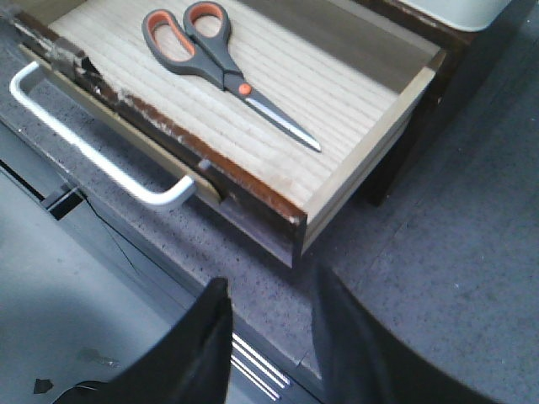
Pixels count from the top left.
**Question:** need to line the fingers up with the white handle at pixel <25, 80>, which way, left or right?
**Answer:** left

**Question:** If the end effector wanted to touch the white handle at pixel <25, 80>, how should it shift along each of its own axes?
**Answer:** Go 178mm left, 41mm up and 211mm forward.

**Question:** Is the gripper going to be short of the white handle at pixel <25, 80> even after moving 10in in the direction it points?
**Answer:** No

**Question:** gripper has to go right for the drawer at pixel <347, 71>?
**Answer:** Yes

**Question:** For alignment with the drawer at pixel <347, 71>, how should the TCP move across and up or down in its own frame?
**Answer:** It's 61mm right and 44mm up.

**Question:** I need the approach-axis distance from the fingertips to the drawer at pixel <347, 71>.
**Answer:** Still 257mm.

